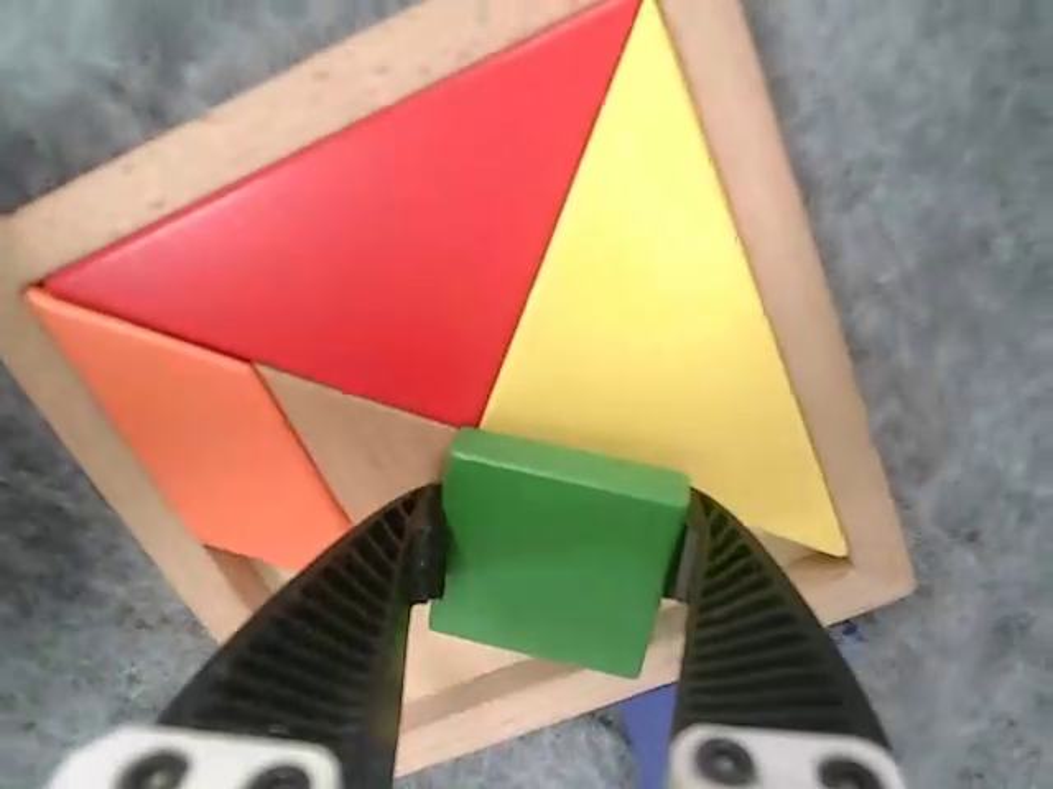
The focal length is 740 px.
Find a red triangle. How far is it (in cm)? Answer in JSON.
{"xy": [346, 262], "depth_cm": 11.6}
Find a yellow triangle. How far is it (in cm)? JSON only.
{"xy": [660, 329], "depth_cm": 12.0}
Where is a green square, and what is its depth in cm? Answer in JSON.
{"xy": [561, 551], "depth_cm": 11.9}
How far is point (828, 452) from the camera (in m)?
0.127
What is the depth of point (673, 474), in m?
0.124
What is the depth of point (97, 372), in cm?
12.2
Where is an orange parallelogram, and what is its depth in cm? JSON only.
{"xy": [181, 428], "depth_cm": 12.5}
